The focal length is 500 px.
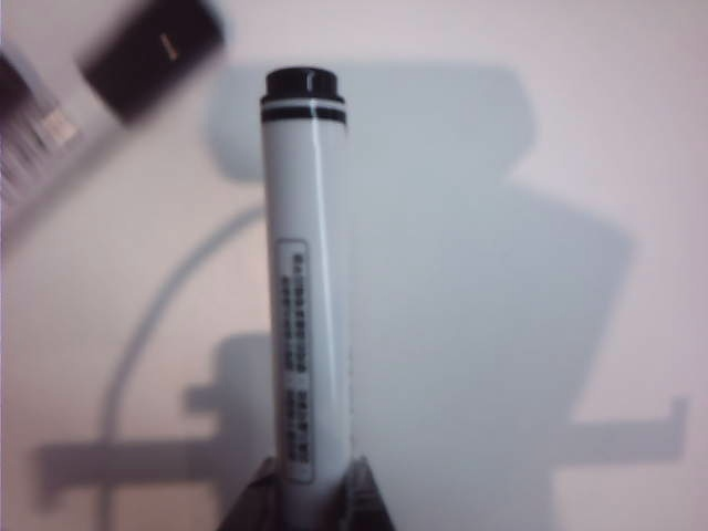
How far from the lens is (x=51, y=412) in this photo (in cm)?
13.2

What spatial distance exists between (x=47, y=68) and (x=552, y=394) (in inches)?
6.11

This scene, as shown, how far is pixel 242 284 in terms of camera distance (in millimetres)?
132

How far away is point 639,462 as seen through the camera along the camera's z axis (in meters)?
0.151

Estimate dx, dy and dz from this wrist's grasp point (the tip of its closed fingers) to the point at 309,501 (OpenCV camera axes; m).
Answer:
(0.001, 0.001, -0.015)

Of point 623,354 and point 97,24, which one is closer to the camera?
point 97,24

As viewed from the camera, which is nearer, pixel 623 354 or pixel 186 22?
pixel 186 22

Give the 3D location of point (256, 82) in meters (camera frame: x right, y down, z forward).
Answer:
(-0.026, -0.044, 0.124)

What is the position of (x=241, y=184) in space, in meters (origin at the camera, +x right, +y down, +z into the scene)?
(-0.030, -0.020, 0.127)

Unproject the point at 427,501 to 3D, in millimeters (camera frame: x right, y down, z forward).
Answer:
(19, 69, 146)

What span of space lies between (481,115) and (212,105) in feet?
0.223

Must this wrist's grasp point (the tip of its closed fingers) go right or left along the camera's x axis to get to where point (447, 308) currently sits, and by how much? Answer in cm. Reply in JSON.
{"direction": "right", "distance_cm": 3.3}

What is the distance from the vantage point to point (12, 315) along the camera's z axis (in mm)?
127

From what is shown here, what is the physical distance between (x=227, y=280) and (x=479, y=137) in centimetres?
7.6

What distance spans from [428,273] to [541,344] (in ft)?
0.128

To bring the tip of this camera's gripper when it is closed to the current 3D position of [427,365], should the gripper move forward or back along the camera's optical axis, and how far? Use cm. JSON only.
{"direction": "forward", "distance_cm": 4.5}

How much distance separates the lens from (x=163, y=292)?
0.426 feet

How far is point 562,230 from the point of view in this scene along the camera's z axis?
0.456 ft

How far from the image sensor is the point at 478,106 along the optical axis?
5.15 inches

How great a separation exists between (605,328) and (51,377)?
15.1 cm

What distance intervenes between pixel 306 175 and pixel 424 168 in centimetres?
6.3

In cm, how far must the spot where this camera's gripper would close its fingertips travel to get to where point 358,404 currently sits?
4.5

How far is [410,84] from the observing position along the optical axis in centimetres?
12.8

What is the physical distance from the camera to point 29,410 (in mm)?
131

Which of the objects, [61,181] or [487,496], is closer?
[61,181]
